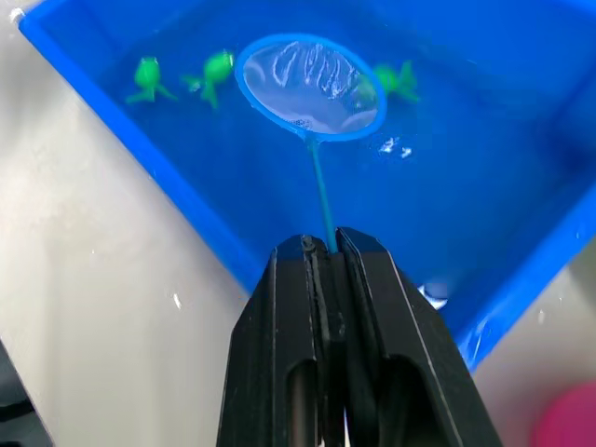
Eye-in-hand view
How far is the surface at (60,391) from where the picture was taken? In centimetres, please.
20.3 centimeters
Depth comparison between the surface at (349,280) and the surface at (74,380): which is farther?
The surface at (74,380)
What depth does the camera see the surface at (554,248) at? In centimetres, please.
12.5 centimeters
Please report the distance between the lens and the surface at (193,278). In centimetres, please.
21.3 centimeters
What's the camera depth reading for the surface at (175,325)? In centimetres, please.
20.6 centimeters
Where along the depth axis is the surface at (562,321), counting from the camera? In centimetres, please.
17.6 centimeters
